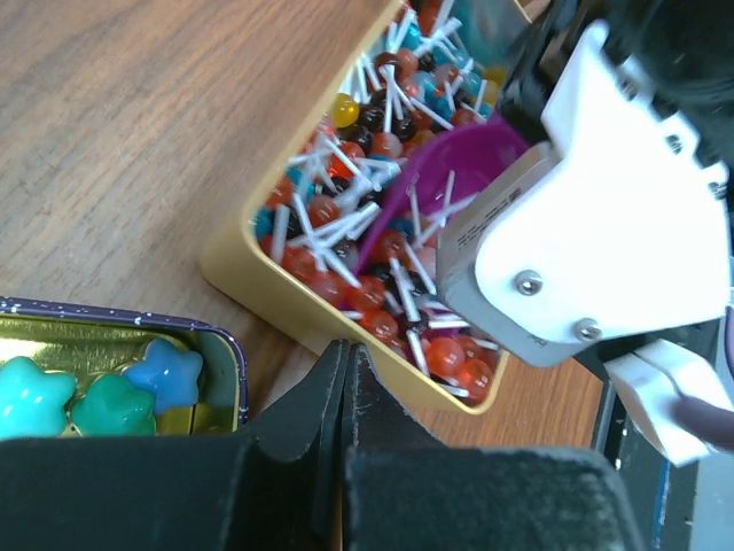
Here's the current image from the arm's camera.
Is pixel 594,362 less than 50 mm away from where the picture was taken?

No.

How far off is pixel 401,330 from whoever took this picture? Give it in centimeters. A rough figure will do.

18 cm.

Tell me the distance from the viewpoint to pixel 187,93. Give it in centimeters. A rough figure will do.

17 cm.

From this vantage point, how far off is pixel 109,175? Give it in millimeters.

150 mm.

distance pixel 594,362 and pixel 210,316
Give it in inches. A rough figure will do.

5 in.

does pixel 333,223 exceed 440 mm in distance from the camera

No.

